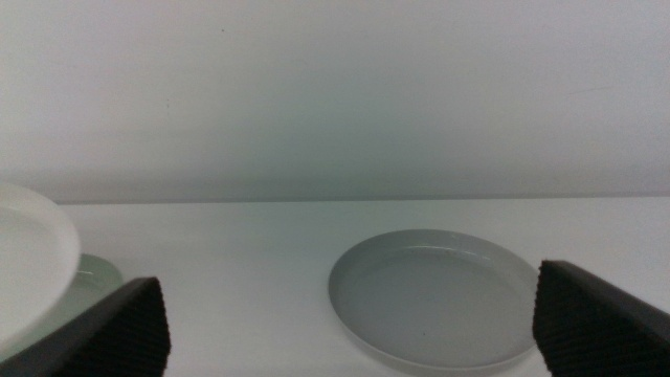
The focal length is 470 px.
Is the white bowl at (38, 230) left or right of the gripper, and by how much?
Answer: Just about 25.7 cm to the left.
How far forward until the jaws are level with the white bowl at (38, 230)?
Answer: 26.1 cm in the pointing direction.
